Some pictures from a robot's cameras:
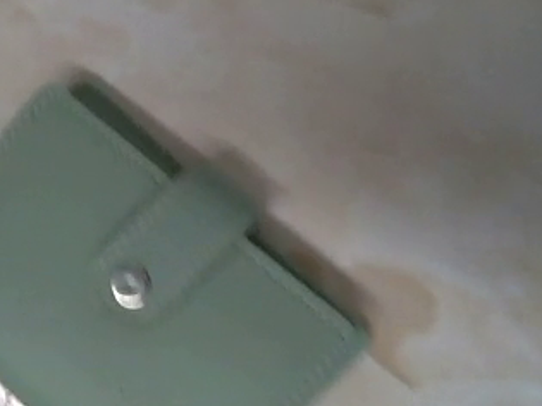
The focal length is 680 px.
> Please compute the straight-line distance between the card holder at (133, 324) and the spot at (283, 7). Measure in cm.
Around 9.4 cm
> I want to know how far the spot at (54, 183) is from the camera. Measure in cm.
Around 18.3 cm
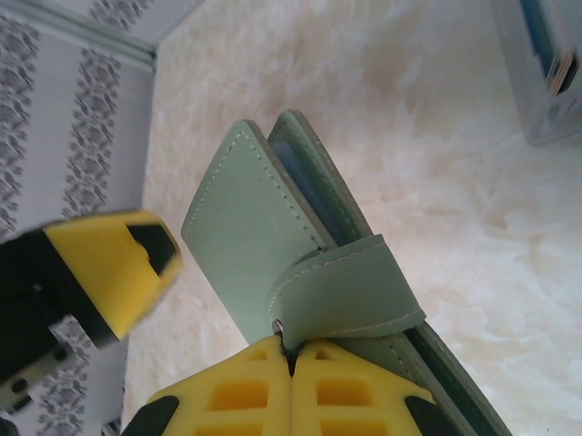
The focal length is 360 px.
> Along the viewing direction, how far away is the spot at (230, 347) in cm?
Around 38.7 cm
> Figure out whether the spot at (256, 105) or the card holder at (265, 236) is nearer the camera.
The card holder at (265, 236)
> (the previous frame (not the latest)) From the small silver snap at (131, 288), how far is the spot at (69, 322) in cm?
Around 2.3 cm
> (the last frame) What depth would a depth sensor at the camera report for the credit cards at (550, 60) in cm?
Around 14.8 cm
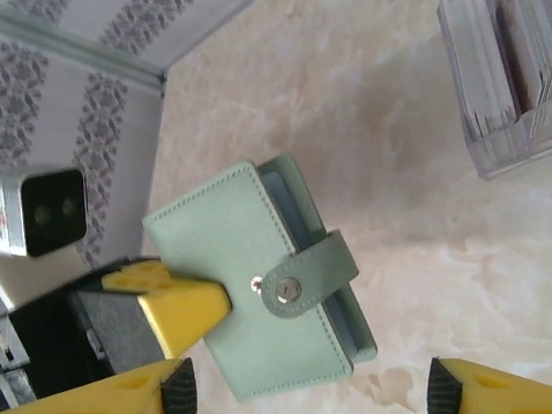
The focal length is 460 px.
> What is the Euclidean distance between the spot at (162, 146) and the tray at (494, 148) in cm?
Around 60.0 cm
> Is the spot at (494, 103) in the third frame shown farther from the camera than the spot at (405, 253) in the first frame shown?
Yes
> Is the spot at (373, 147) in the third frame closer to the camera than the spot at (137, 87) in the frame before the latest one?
Yes
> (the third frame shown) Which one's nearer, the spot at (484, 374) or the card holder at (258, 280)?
The spot at (484, 374)
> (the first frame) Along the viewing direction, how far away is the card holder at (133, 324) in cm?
Around 18.4 cm
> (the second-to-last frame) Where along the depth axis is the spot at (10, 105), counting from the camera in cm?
Around 58.4 cm
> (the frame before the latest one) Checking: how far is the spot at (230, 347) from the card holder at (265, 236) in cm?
Around 32.6 cm
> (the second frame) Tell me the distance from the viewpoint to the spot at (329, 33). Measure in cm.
Around 32.1 cm
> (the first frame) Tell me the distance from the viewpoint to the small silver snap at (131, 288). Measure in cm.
Around 17.9 cm
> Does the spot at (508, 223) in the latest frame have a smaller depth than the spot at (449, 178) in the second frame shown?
No
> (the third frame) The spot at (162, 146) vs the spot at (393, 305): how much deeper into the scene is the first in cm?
Around 43.4 cm
